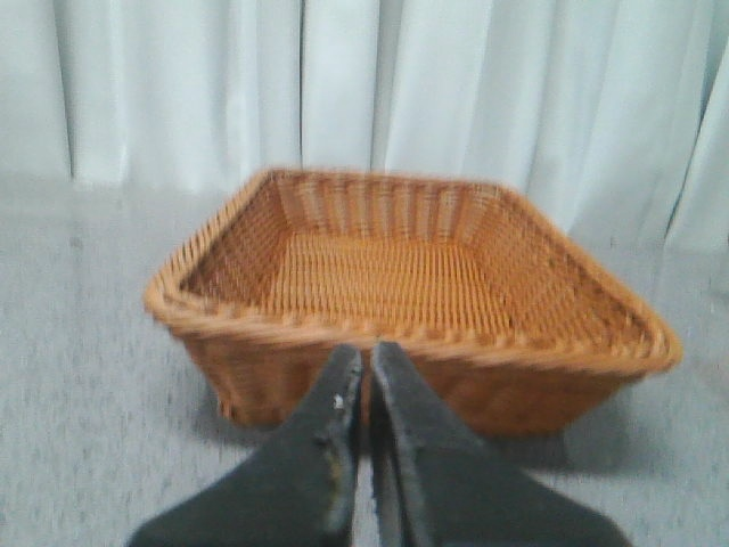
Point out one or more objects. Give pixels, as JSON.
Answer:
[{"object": "brown wicker basket", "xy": [409, 342]}]

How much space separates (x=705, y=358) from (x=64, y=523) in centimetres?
39.3

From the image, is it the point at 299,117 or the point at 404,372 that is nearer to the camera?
the point at 404,372

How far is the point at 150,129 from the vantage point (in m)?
0.664

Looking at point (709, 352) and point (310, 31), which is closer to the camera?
point (709, 352)

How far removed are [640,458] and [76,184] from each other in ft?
2.145

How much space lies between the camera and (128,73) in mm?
642

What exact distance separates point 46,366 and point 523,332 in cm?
28.4

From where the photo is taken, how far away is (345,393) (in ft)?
0.289

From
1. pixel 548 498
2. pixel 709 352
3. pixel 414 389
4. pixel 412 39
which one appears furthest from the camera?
pixel 412 39

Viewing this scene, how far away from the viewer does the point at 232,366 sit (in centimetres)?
24.6

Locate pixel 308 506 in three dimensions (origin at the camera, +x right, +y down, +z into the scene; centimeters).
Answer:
(-0.6, 2.5, 5.6)

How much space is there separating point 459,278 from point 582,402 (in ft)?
0.684

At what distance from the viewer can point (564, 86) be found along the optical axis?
63.9 cm

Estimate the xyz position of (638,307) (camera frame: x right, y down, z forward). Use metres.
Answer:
(0.138, 0.029, 0.286)

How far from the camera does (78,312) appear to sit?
1.214ft

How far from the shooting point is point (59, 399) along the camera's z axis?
28.1 centimetres

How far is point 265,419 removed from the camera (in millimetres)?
272
